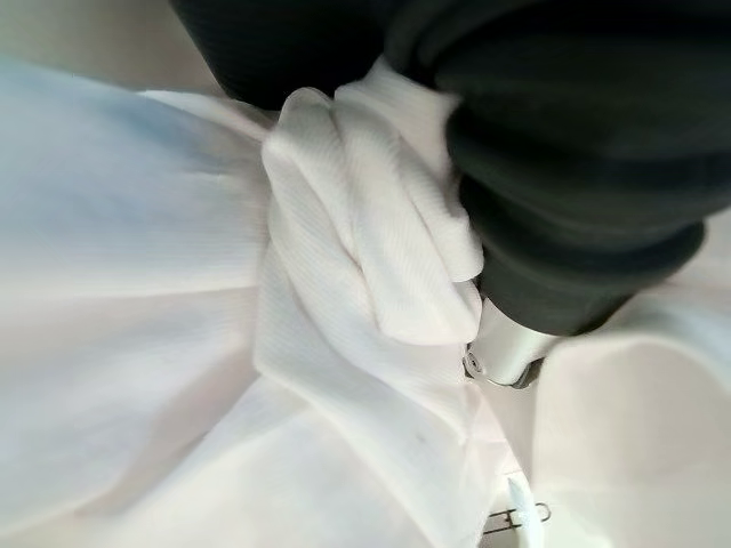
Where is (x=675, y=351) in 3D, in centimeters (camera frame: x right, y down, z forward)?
(6.4, 1.2, 7.4)

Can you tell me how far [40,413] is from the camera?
8.0 centimetres

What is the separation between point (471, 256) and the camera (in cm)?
6.6

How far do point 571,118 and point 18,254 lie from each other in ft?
0.369

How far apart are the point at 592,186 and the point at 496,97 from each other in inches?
0.85

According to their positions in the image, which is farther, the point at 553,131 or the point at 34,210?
the point at 34,210

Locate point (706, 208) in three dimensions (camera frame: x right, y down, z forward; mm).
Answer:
(51, -13, 54)

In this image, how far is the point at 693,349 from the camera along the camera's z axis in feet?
0.246

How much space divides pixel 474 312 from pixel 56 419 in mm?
97

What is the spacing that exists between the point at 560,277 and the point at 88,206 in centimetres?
10.7

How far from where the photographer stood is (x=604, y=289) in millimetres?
71

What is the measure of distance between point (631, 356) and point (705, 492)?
0.045 m

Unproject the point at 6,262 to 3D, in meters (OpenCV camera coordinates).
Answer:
(-0.080, -0.007, 0.077)

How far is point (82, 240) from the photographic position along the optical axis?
0.083 meters

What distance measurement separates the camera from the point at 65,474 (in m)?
0.082

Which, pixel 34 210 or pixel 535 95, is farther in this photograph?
pixel 34 210

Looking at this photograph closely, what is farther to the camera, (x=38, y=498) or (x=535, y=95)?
(x=38, y=498)

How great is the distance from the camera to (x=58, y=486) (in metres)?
0.081

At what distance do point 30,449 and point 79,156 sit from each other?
69mm

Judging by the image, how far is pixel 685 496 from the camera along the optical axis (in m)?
0.091

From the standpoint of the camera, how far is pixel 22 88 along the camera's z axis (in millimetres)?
81
